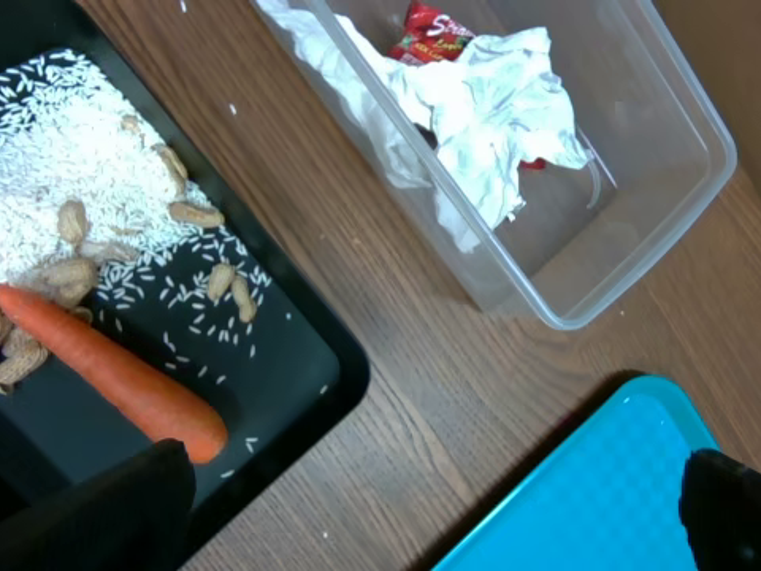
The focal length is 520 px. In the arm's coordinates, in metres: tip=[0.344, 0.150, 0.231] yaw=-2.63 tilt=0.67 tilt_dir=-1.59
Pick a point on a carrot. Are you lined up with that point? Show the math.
Carrot: at (164, 410)
Where the gripper would land if lowered vertically: (292, 381)
Gap right in the image ≈ -0.067 m
Gap up in the image ≈ -0.012 m
Image right, in the arm's axes = (cos(yaw), sin(yaw)) = (cos(-2.63), sin(-2.63)) = (-0.872, -0.490)
Image up, in the arm's axes = (-sin(yaw), cos(yaw)) = (0.490, -0.872)
Move = gap right × image right + gap up × image up = -0.067 × (-0.872, -0.490) + (-0.012) × (0.490, -0.872) = (0.053, 0.043) m
Target = tip + move = (0.344, 0.150) + (0.053, 0.043) = (0.397, 0.193) m
Length of the move = √(0.053² + 0.043²) = 0.068 m
Lined up (within 0.02 m)? 0.068 ≥ 0.02, so no
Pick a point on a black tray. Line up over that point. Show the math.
Black tray: at (48, 435)
Where the gripper would land if lowered vertically: (292, 381)
Gap right in the image ≈ -0.123 m
Gap up in the image ≈ -0.026 m
Image right, in the arm's axes = (cos(yaw), sin(yaw)) = (cos(-2.63), sin(-2.63)) = (-0.872, -0.490)
Image up, in the arm's axes = (-sin(yaw), cos(yaw)) = (0.490, -0.872)
Move = gap right × image right + gap up × image up = -0.123 × (-0.872, -0.490) + (-0.026) × (0.490, -0.872) = (0.095, 0.083) m
Target = tip + move = (0.344, 0.150) + (0.095, 0.083) = (0.439, 0.233) m
Length of the move = √(0.095² + 0.083²) = 0.126 m
Lined up to begin with (within 0.02 m)? 0.126 ≥ 0.02, so no
